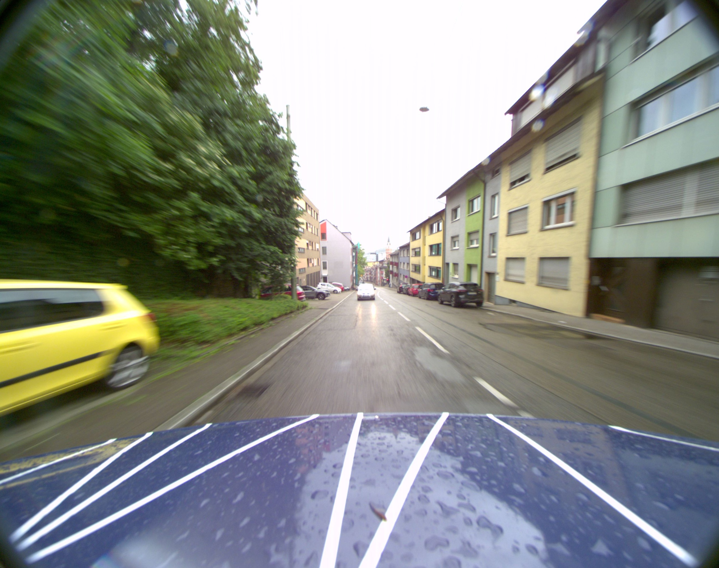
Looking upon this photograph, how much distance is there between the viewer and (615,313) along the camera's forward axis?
9968 mm

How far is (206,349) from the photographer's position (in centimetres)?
577

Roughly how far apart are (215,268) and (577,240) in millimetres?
13909

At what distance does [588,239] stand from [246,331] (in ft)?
42.3

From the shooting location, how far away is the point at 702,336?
676 cm

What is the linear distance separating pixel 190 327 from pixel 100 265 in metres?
2.71

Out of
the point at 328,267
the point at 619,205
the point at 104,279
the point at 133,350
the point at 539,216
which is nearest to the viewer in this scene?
the point at 133,350

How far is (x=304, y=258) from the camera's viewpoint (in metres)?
34.3

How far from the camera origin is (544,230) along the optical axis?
40.9 feet

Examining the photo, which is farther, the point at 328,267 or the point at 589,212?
the point at 328,267

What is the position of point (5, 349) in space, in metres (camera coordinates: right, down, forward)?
(-3.38, 0.59, 2.40)

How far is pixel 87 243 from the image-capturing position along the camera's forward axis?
5.30 metres

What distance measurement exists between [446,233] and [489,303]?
11069 millimetres

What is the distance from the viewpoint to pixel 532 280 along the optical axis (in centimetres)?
1321

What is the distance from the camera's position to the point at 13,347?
7.93 ft

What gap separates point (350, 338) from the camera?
766cm

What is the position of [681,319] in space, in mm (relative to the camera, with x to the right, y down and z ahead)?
(9111, 938, 7182)

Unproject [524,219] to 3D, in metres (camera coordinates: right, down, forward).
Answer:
(9.13, -3.76, 14.10)

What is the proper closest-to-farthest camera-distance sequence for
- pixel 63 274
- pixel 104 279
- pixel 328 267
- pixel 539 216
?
pixel 63 274 → pixel 104 279 → pixel 539 216 → pixel 328 267

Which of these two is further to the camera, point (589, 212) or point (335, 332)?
point (589, 212)

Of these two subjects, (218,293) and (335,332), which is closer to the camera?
(335,332)

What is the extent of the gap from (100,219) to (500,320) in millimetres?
13565

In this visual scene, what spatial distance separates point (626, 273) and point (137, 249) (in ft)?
52.8
